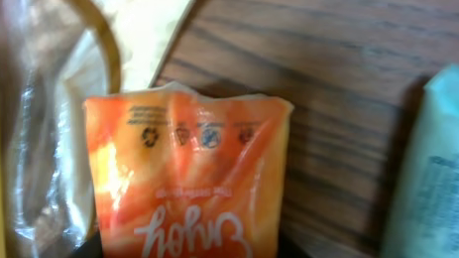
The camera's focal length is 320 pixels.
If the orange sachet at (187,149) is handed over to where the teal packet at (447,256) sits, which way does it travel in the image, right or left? right
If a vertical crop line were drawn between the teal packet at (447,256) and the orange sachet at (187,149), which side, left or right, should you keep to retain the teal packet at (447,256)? right
